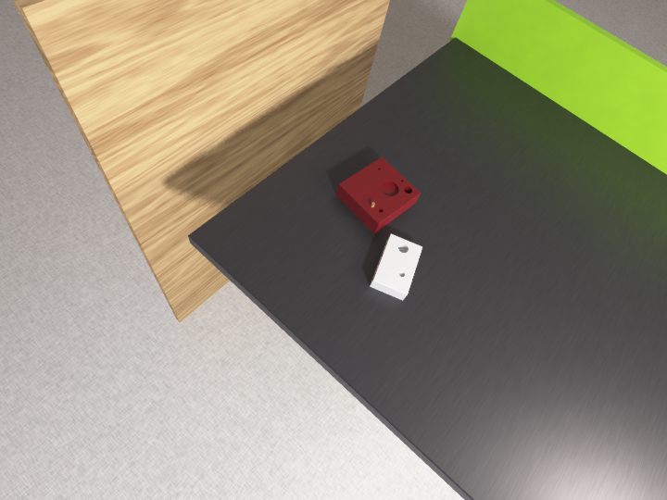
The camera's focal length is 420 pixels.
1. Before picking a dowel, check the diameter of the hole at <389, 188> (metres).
0.034
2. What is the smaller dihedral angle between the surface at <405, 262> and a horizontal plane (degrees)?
0
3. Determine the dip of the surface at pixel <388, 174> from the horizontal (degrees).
0
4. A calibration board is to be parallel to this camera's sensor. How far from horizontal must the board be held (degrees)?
30
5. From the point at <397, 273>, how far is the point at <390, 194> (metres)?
0.158
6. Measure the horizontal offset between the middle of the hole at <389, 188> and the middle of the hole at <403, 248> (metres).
0.120
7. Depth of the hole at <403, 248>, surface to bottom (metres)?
0.011
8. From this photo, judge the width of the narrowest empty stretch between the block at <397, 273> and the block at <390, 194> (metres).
0.024
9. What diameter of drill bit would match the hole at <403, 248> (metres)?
0.018
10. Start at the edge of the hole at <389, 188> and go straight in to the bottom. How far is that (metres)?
0.007
